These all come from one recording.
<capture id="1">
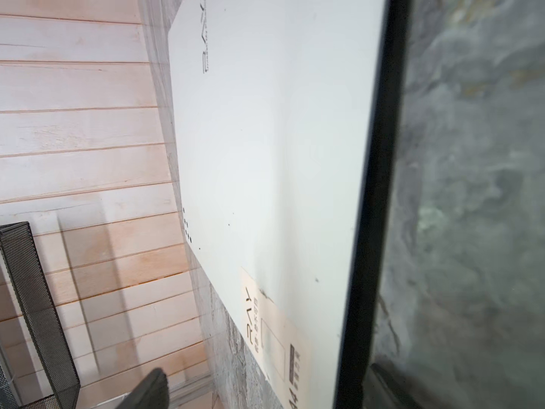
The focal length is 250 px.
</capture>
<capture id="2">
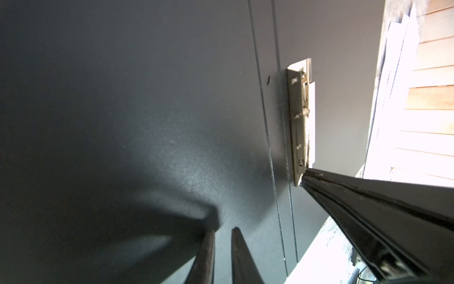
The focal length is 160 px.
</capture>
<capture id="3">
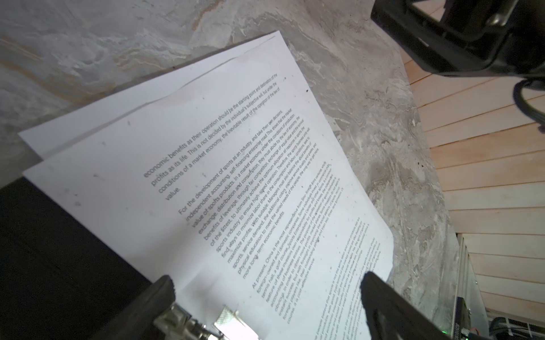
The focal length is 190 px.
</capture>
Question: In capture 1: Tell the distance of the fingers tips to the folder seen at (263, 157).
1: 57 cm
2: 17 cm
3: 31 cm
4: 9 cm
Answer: 4

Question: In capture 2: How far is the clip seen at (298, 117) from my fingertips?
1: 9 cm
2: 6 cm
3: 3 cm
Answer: 1

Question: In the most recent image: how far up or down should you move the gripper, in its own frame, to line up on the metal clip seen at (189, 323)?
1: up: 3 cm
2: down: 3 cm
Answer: 2

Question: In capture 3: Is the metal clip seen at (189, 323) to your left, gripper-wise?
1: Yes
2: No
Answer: 1

